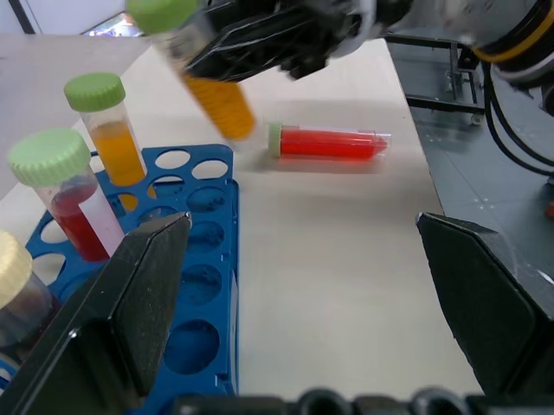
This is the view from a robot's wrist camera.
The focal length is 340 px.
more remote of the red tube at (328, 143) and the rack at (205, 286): red tube
